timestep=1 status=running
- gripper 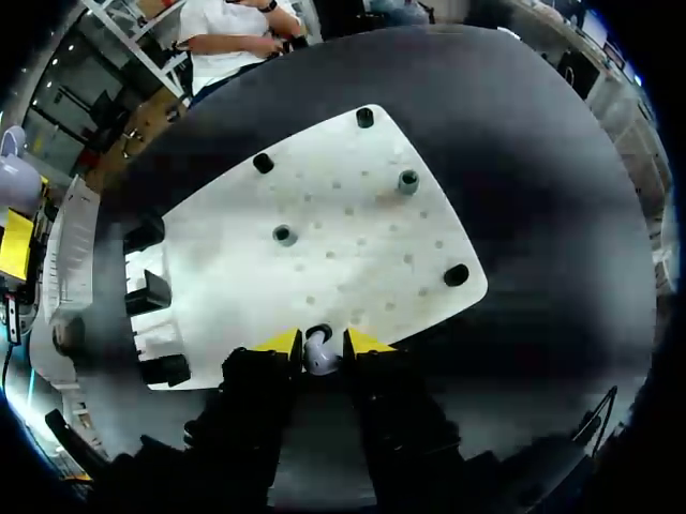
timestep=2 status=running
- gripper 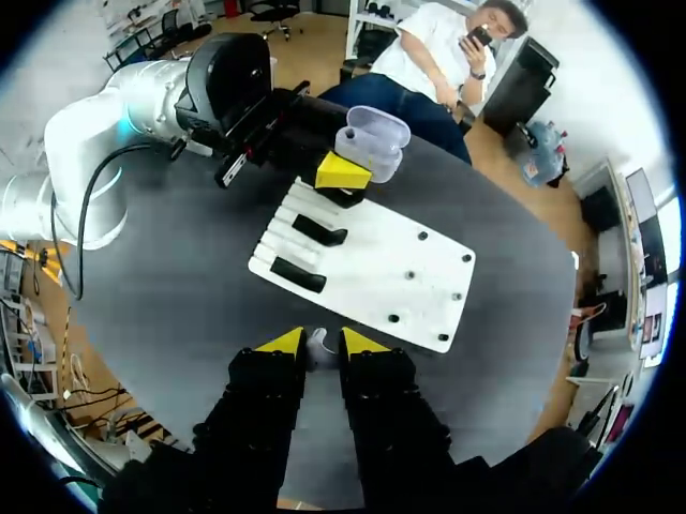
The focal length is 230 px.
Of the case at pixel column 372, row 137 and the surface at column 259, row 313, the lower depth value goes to the case at pixel column 372, row 137.
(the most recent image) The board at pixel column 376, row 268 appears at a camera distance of 29.1cm.
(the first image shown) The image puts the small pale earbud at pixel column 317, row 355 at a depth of 9.1cm.
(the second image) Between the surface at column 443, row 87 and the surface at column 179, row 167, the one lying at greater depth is the surface at column 443, row 87.
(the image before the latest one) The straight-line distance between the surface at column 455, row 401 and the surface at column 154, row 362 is 19.9cm.
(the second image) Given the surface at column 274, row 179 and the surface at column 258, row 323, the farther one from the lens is the surface at column 274, row 179.
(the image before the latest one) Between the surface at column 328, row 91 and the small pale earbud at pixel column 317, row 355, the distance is 21.0cm.
